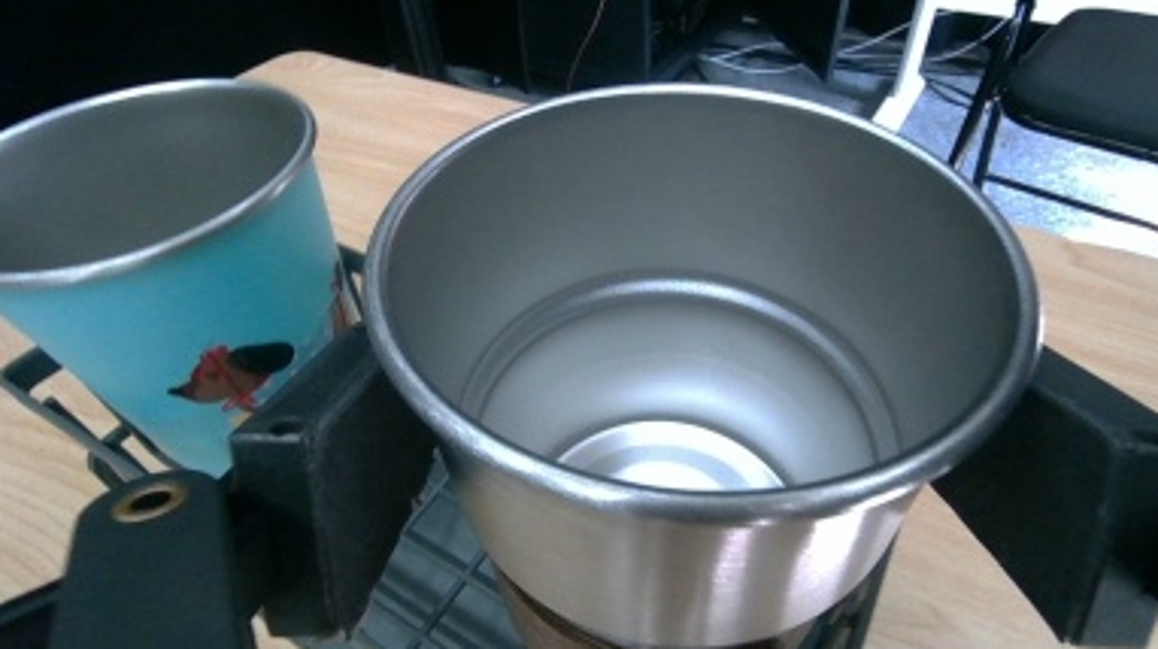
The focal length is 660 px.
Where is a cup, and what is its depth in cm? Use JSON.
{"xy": [86, 186], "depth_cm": 17.7}
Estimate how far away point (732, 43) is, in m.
2.034
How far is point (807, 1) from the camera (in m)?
1.627
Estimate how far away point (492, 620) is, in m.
0.206
